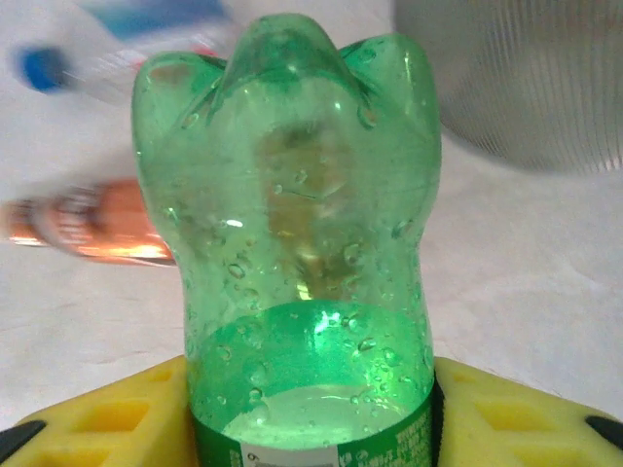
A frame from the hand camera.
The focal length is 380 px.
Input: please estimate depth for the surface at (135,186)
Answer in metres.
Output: 0.23
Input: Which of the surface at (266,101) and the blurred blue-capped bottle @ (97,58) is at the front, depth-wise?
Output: surface at (266,101)
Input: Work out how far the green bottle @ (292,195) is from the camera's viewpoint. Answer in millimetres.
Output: 65
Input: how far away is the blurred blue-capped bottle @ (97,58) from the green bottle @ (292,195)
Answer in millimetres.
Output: 310
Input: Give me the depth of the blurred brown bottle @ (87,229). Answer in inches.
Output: 9
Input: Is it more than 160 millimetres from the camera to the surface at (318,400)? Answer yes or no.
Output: No.
